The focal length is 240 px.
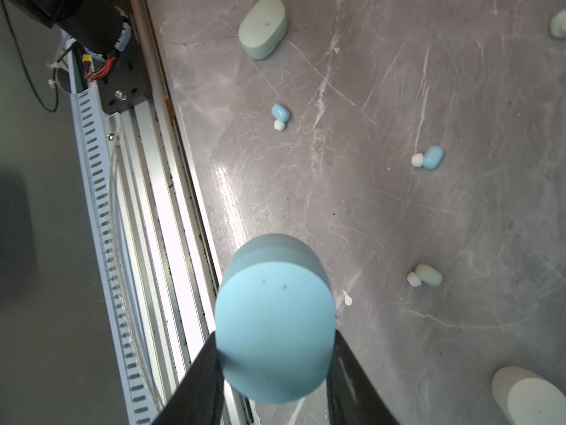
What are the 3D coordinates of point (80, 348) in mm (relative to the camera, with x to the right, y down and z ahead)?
(-247, 155, 287)

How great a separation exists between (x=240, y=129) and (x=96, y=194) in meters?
0.206

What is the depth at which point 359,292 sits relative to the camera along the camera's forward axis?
0.237 meters

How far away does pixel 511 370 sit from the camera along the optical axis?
205mm

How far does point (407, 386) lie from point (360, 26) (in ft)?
1.122

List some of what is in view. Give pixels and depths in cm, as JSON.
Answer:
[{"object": "closed light blue charging case", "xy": [275, 319], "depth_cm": 7.5}]

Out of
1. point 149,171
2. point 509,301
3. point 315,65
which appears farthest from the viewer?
point 149,171

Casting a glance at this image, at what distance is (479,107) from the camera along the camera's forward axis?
0.231 m

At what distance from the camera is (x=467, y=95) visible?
0.234 m

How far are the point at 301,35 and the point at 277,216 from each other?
0.648 ft

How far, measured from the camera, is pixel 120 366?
0.276m

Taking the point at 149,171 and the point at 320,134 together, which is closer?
the point at 320,134

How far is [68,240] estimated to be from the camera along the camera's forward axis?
0.996ft

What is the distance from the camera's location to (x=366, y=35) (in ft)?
0.842

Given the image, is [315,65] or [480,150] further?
[315,65]

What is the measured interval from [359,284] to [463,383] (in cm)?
11.3

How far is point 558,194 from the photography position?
0.706 feet

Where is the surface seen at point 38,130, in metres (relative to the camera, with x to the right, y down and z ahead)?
(-0.353, -0.111, 0.329)
